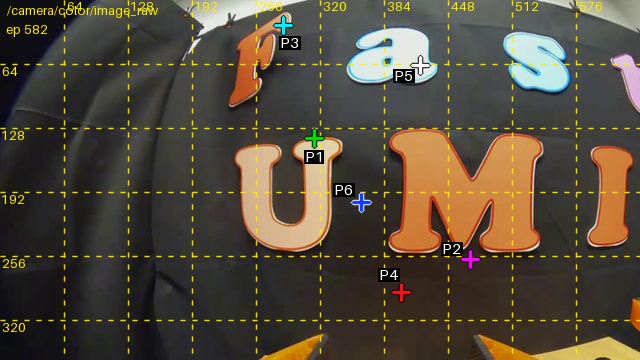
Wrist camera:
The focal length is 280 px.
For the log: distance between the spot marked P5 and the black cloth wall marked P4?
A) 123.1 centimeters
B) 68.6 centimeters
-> B
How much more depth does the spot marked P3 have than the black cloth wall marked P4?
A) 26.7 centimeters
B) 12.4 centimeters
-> A
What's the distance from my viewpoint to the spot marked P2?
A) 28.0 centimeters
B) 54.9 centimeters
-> B
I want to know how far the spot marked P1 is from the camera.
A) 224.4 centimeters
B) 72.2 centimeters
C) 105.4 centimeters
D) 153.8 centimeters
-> B
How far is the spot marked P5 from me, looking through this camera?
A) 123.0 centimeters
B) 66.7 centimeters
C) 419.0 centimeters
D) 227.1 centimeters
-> B
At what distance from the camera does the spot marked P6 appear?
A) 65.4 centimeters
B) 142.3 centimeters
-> A
